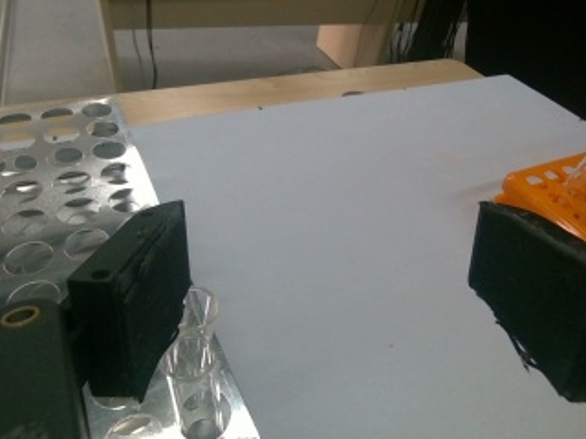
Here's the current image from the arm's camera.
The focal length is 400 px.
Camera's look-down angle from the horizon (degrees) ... 45 deg
